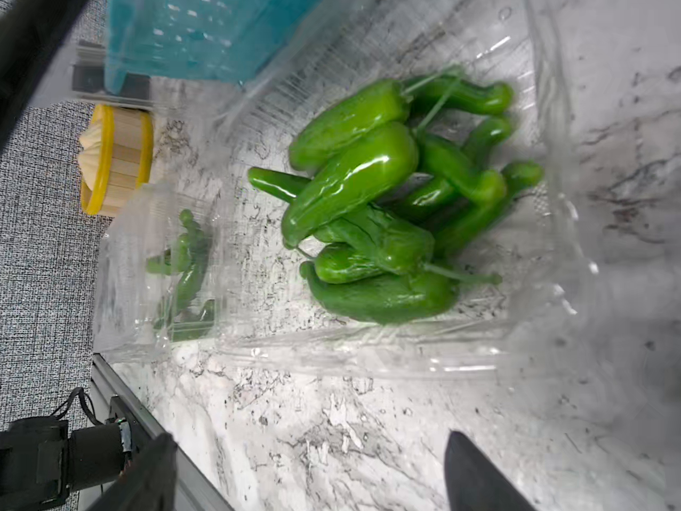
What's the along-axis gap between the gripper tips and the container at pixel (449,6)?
139 mm
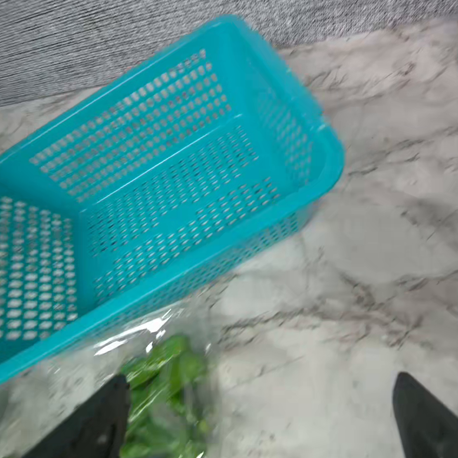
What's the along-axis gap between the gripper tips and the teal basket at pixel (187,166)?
325 mm
